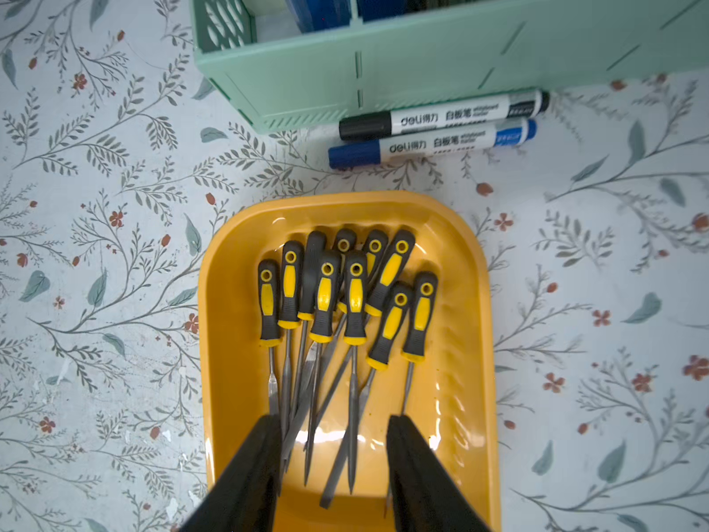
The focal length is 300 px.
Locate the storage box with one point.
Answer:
[340,200]

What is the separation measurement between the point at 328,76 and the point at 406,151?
0.074 metres

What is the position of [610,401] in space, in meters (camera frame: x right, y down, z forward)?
(0.185, 0.091, 0.229)

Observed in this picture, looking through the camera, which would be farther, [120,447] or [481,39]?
[120,447]

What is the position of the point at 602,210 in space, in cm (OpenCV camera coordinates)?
(17.8, -3.7, 22.5)

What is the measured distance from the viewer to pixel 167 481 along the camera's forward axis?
0.248m

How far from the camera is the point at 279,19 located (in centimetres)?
22.7

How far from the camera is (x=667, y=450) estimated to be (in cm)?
22.9

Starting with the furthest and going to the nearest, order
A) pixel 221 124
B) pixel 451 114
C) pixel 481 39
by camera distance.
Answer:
1. pixel 221 124
2. pixel 451 114
3. pixel 481 39

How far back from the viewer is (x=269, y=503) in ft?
0.266

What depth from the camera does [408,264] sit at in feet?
0.759

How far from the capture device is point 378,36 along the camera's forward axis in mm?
145

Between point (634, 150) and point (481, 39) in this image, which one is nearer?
point (481, 39)

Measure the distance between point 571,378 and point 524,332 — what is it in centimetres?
4.5

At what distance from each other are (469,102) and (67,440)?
1.381 feet

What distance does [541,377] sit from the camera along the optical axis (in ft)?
0.758

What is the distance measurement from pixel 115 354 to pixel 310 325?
17.4 cm

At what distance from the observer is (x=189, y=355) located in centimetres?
24.4
